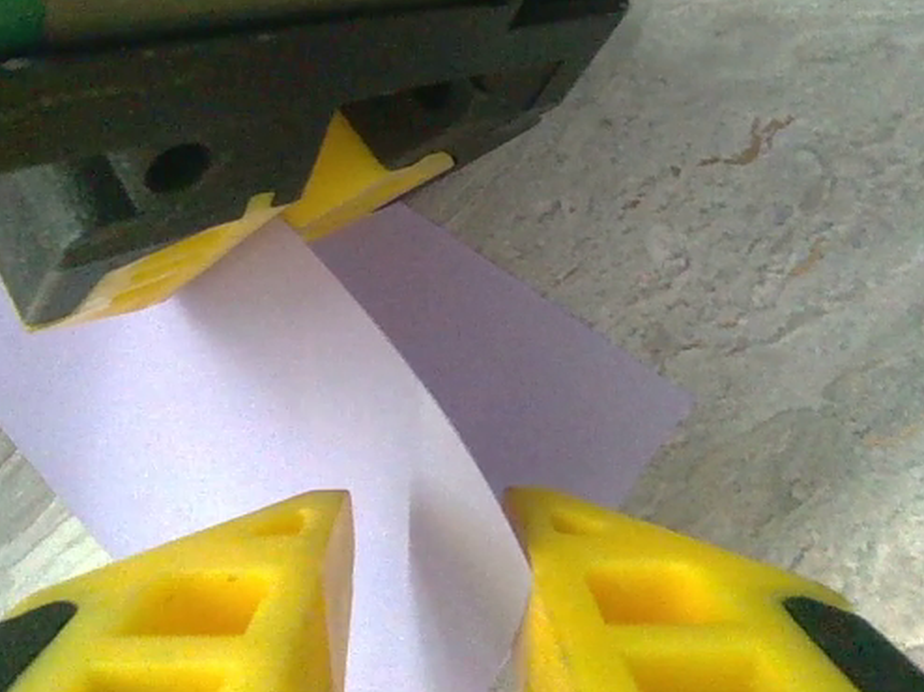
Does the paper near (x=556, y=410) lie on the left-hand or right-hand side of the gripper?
Going by the photo, right.

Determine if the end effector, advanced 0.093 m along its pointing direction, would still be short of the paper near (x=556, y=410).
no

